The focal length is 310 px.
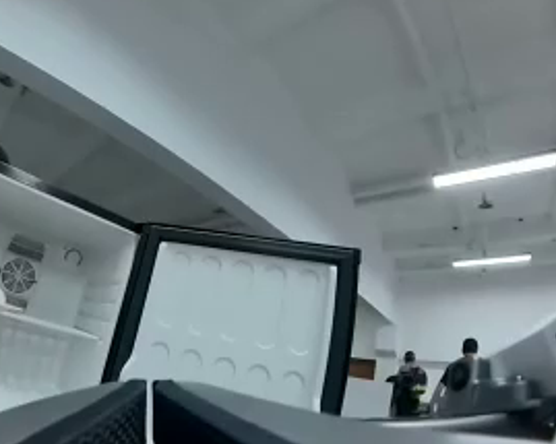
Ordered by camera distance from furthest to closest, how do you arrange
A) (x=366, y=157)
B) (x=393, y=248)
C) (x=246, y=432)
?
(x=393, y=248), (x=366, y=157), (x=246, y=432)

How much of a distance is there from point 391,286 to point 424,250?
84.4 centimetres

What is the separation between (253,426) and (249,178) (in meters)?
2.579

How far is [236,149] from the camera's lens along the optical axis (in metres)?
2.533

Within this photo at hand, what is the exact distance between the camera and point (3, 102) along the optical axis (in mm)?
2153

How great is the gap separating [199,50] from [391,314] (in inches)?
211.90

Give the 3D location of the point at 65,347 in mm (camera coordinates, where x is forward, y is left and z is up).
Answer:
(594, 485, -316)

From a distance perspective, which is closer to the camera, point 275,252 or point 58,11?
point 275,252

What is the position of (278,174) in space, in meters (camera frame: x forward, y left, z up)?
(3.026, -0.008, 0.441)

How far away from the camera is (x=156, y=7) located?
2.029 metres

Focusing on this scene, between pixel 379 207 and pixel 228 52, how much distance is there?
10.374ft

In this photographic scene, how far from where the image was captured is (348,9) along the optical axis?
99.47 inches

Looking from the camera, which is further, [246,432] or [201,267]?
[201,267]

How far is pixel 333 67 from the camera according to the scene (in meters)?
3.023

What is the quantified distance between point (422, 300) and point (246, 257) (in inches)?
253.82

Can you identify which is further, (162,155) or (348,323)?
(162,155)

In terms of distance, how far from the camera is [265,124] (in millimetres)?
2990

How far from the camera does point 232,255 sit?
58.6cm

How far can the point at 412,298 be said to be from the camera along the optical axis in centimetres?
631.7

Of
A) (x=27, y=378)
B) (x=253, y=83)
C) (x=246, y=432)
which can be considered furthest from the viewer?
(x=253, y=83)

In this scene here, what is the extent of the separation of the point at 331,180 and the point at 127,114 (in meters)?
2.906

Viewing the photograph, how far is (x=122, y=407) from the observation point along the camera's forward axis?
0.249ft

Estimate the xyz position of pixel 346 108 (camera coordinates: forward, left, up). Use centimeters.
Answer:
(347.7, -76.8, 119.1)
